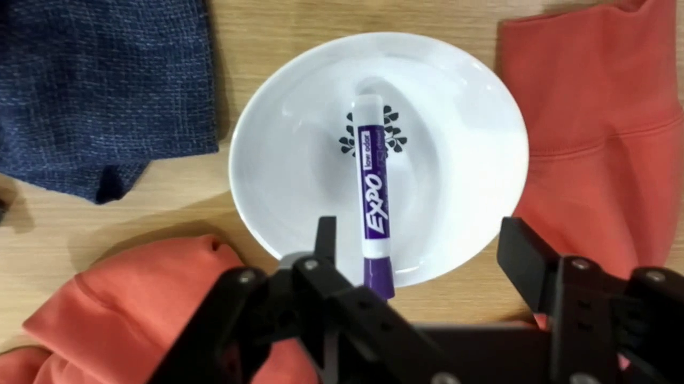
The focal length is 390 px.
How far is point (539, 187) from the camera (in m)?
0.245
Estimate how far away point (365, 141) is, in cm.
22.0
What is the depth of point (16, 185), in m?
0.273
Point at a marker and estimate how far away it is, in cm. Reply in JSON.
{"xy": [374, 182], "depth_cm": 22.0}
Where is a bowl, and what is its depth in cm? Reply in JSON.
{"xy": [475, 144], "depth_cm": 21.2}
